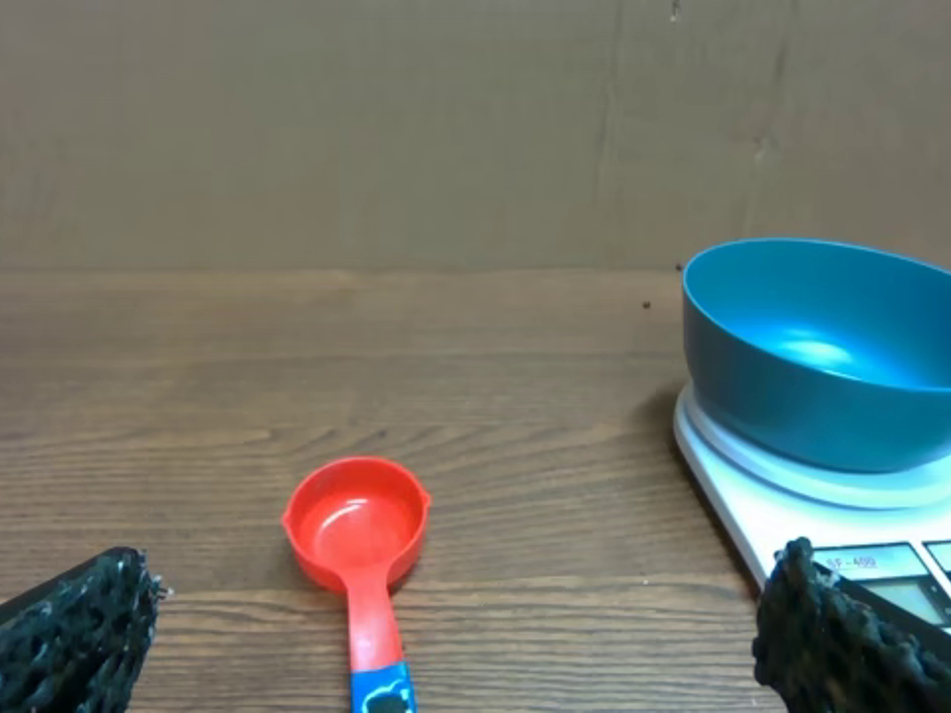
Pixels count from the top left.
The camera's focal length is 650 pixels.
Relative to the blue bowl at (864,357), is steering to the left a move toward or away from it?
away from
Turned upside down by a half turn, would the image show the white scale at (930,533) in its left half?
yes
